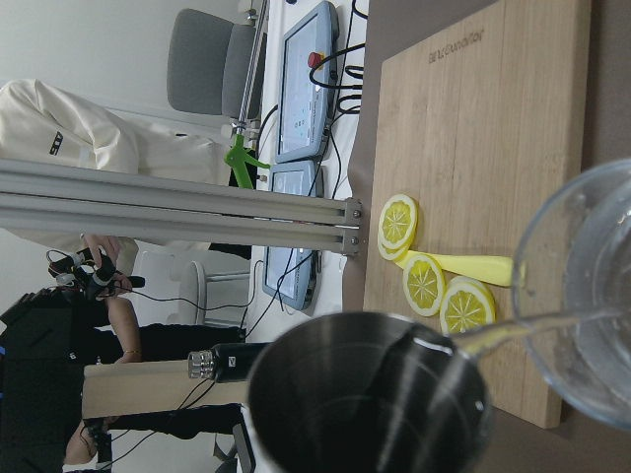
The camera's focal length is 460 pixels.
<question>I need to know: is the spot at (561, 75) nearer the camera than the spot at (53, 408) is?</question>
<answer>yes</answer>
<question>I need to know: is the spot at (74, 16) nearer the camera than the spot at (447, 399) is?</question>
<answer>no</answer>
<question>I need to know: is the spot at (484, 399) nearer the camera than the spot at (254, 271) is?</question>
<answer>yes</answer>
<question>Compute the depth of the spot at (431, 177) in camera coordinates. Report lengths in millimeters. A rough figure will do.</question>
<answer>437 mm</answer>
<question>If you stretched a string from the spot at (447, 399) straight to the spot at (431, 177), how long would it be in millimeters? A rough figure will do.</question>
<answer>272 mm</answer>
